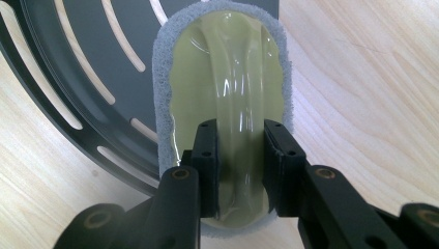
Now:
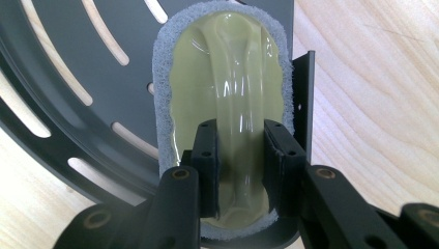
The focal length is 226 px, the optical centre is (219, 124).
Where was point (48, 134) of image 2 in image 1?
[80, 127]
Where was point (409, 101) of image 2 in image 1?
[374, 101]
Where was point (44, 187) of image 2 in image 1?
[73, 171]
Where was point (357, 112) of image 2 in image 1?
[332, 110]
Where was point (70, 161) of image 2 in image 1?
[99, 148]
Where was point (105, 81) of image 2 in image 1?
[125, 84]
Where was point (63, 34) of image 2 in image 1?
[92, 47]
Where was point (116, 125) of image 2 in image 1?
[134, 120]
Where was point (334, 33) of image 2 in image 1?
[312, 46]
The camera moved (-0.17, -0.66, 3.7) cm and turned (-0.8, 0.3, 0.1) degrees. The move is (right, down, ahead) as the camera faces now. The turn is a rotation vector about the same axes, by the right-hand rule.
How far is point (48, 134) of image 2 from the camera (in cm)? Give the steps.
Match in image 1: (80, 127)
Lens distortion: small
Without the rotation = (80, 127) rotated by (0.8, -0.3, -0.1) degrees = (78, 124)
Parallax in x = 78 − 48 = 30 px
Pixels from centre = 78 − 219 = -141 px
Depth = (focal length × move right − pixels from centre × move ahead) / parallax = (226 × (-0.17) − (-141) × 3.7) / 30 = (-38.42 − (-521.7)) / 30 = 483.28 / 30 = 16.1 cm
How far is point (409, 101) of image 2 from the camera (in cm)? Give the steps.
Match in image 1: (374, 101)
Lens distortion: small
Without the rotation = (374, 101) rotated by (0.8, -0.3, -0.1) degrees = (372, 98)
Parallax in x = 372 − 409 = -37 px
Pixels from centre = 372 − 219 = 153 px
Depth = (focal length × move right − pixels from centre × move ahead) / parallax = (226 × (-0.17) − 153 × 3.7) / (-37) = (-38.42 − 566.1) / (-37) = -604.52 / (-37) = 16.3 cm
